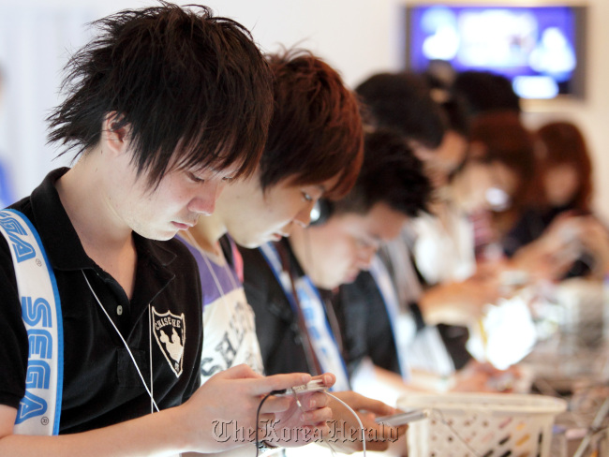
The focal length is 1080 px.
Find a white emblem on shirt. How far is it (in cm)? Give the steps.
Position in the image: (171, 341)
Edges: (164, 313), (179, 375)
Apparent size = √((179 − 164)² + (375 − 313)²) = 64 px
Real size ≈ 8.2 cm
Depth = focal length × real size / apparent size = 1080 × 8.2 / 64 = 138.4 cm
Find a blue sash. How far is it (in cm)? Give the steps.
Position in the image: (310, 317)
Edges: (269, 243), (349, 389)
Apparent size = √((349 − 269)² + (389 − 243)²) = 166 px
Real size ≈ 30.5 cm
Depth = focal length × real size / apparent size = 1080 × 30.5 / 166 = 198.4 cm
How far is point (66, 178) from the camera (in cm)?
132.4
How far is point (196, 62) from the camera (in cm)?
126.8
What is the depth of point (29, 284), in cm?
121.9
